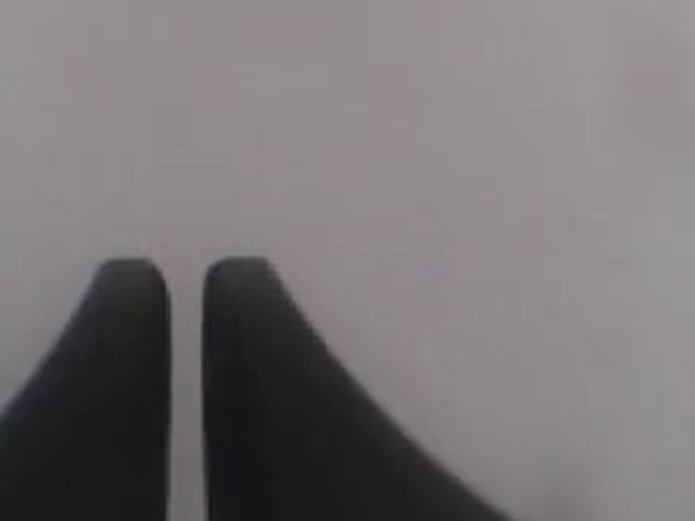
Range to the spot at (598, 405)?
about 109.0 centimeters
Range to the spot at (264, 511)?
about 7.5 centimeters
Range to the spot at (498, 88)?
about 90.1 centimeters
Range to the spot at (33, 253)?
about 74.8 centimeters
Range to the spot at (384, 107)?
about 85.9 centimeters
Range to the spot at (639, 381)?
about 110.1 centimeters
